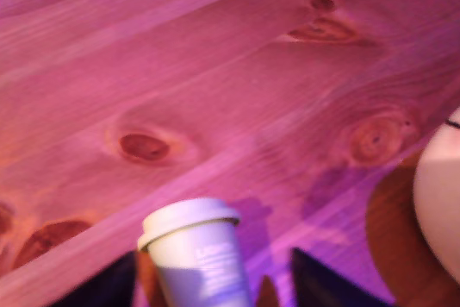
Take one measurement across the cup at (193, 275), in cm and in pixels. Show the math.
Actual size ≈ 2.6 cm
Opposite edges: (162, 290), (240, 255)
Apparent size = √((240 - 162)² + (290 - 255)²) = 85 px
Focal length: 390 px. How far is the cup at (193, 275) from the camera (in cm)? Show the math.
Distance = focal length × actual size / apparent size = 390 × 2.6 / 85 = 11.9 cm
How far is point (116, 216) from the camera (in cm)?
15.3
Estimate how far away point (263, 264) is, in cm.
14.6
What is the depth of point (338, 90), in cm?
19.5
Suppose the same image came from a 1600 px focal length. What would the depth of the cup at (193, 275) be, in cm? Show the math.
Distance = focal length × actual size / apparent size = 1600 × 2.6 / 85 = 48.9 cm
